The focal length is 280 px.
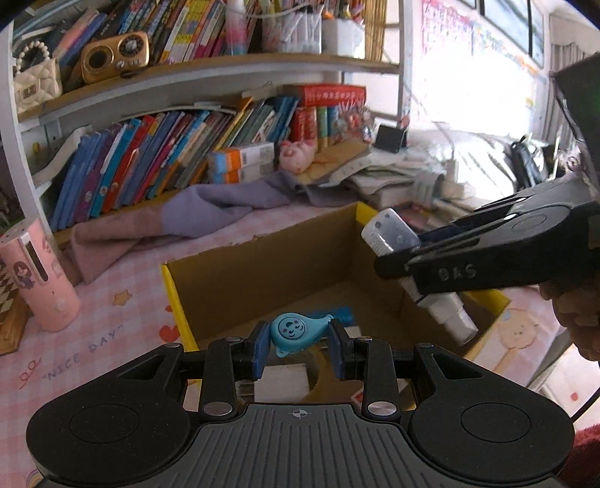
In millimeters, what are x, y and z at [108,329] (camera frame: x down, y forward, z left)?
(99, 318, 273)

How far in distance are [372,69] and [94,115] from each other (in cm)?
78.2

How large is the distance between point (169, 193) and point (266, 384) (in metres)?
0.518

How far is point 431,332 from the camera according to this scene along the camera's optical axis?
0.283 m

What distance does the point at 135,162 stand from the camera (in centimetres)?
50.8

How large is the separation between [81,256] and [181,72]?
39.7 cm

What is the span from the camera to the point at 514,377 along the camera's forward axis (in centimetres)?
24.6

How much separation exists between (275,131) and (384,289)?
498 millimetres

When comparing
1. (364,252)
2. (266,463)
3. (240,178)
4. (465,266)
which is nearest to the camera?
(266,463)

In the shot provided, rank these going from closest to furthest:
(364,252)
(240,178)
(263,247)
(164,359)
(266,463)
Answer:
(266,463), (164,359), (263,247), (364,252), (240,178)

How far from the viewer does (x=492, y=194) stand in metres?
1.109

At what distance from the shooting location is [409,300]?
1.013ft

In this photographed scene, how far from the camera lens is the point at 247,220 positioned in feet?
1.815

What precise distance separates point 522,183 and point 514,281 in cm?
179.7

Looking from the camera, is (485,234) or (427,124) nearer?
(485,234)

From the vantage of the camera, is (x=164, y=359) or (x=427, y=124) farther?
(x=427, y=124)

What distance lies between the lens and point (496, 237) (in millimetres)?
104

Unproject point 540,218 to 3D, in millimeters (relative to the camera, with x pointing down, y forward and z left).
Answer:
(-18, 90, -106)

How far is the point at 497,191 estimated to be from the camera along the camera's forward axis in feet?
3.762

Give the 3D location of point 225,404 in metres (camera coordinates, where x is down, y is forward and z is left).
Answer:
(0.037, 0.062, 0.019)

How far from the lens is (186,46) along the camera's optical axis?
0.429 m

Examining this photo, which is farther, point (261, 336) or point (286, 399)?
point (286, 399)

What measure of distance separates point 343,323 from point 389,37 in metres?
0.811
